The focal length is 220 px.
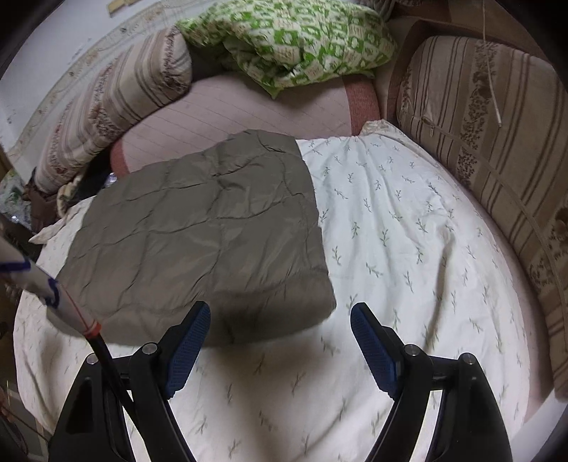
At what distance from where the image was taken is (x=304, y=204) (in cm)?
23.5

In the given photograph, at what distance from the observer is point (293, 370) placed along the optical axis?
7.75 inches

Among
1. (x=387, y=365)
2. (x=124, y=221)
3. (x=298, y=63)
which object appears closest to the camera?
(x=387, y=365)

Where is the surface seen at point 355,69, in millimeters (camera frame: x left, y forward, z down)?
(-171, 360, -401)

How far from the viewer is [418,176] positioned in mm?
330

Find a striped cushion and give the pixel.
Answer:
(497, 160)

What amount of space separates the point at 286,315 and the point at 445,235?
249mm

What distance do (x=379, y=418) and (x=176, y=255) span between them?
262mm

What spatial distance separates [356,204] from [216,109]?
1.286ft

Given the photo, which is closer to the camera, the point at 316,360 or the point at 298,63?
the point at 316,360

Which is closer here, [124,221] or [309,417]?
[309,417]

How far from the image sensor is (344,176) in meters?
0.359

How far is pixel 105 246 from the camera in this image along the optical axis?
0.228 m

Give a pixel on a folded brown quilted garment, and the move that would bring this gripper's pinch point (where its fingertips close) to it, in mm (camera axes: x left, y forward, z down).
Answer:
[206,227], offset (83, 99, -55)

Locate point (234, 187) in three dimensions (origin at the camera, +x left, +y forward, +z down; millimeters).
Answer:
(56, 255, -69)

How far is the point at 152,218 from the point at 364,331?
0.874 ft

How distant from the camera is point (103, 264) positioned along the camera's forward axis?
21.1cm

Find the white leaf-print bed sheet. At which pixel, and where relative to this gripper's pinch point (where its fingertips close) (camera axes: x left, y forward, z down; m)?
(408,248), offset (-0.165, 0.121, -0.031)

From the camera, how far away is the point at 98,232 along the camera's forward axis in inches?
9.74

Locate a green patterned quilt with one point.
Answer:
[294,38]

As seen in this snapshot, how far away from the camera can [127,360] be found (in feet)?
0.202
